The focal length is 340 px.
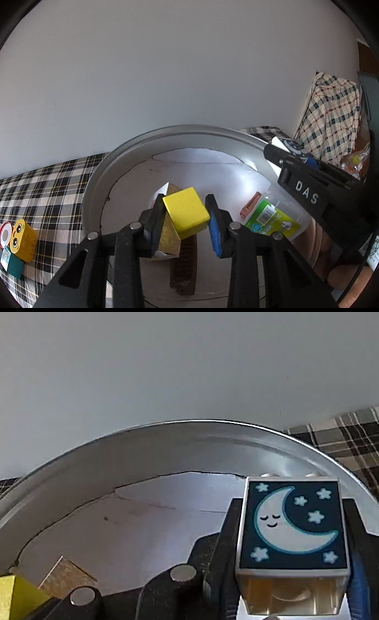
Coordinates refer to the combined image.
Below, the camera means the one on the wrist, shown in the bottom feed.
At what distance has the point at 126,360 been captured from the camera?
0.30 meters

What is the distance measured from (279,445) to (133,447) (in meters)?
0.11

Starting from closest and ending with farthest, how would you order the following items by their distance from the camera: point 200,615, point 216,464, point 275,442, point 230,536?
point 200,615
point 230,536
point 275,442
point 216,464

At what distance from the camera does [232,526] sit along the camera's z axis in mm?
107

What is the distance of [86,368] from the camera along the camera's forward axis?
0.30 metres

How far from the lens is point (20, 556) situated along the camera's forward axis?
0.23 meters

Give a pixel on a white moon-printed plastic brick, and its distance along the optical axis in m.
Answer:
(295, 522), 0.101 m

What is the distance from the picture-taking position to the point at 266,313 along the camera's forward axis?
25.9cm

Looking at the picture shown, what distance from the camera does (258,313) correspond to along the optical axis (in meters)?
0.26

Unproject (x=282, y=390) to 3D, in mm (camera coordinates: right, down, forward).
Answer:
(86, -71, 302)

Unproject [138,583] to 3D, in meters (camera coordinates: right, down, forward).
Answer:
(-0.037, 0.076, 0.211)

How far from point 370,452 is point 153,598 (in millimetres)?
242

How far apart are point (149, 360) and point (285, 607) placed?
24.7 centimetres

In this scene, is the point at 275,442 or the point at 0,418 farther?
the point at 0,418

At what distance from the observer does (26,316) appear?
0.891ft

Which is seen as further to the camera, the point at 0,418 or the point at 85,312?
the point at 0,418

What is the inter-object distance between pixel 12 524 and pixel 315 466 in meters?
0.22

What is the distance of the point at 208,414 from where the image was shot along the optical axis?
324mm
